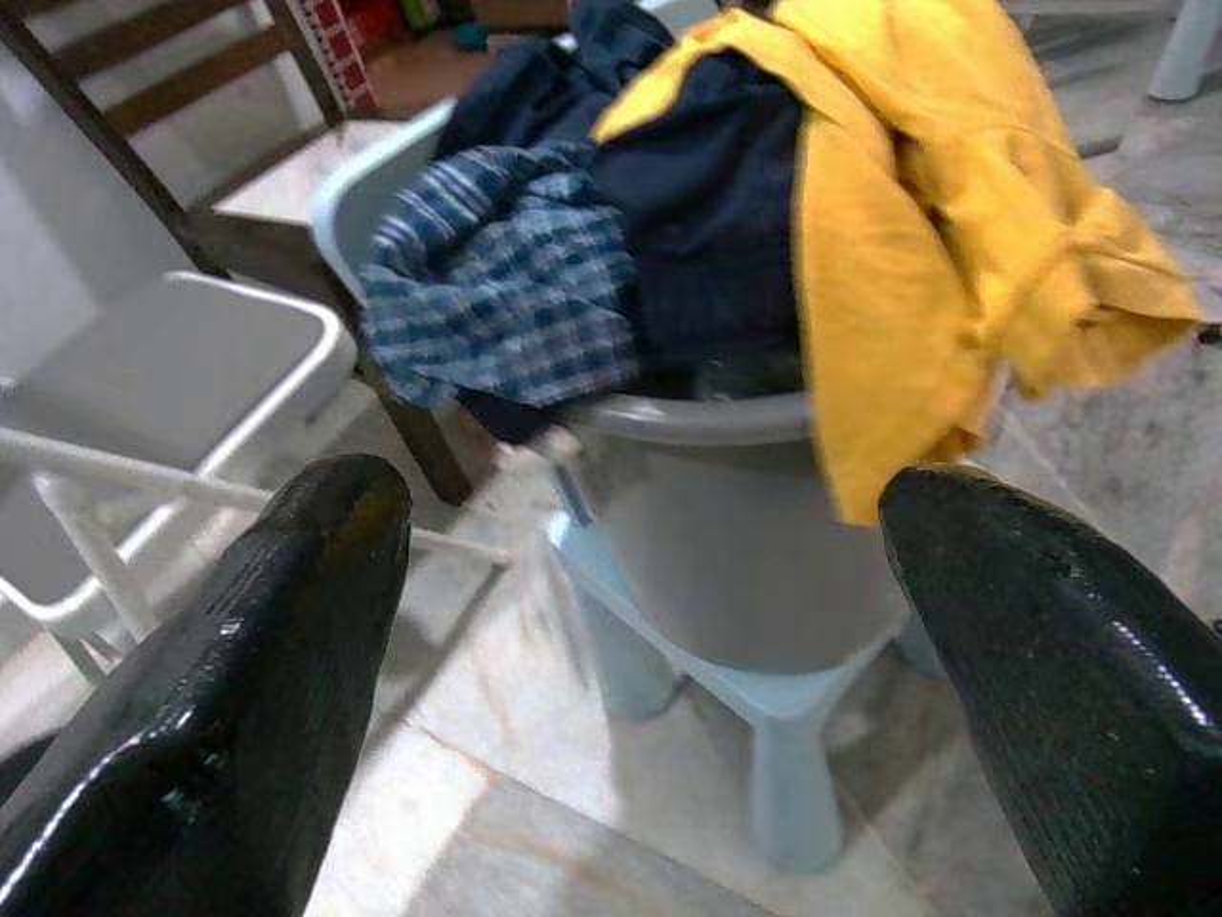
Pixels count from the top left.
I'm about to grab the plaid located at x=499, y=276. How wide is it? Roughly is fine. It measures about 12 centimeters.
